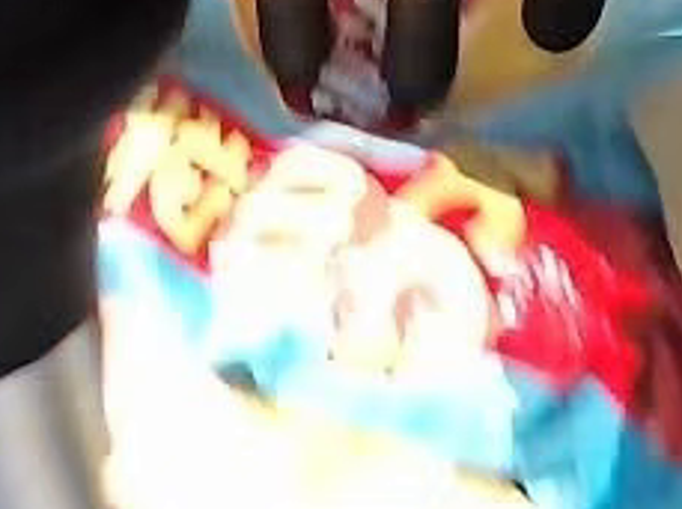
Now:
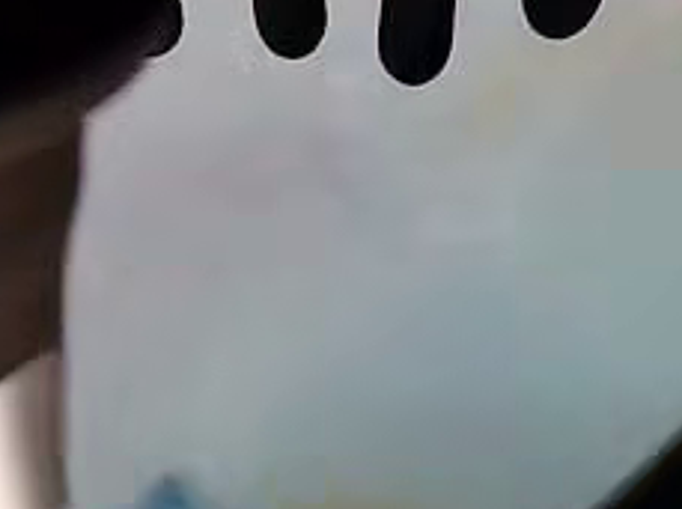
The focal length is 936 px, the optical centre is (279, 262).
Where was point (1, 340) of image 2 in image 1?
on the gripper
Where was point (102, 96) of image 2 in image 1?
on the gripper
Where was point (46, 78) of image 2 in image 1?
on the gripper
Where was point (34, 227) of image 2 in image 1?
on the gripper
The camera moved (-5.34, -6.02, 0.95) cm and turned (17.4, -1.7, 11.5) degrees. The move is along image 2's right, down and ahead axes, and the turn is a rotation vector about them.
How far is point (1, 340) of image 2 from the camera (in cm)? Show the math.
Same point in image 1: it moves with the camera, so can't triangulate
Depth ≈ 6.6 cm
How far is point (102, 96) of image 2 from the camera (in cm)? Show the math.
Same point in image 1: it moves with the camera, so can't triangulate
Depth ≈ 6.1 cm
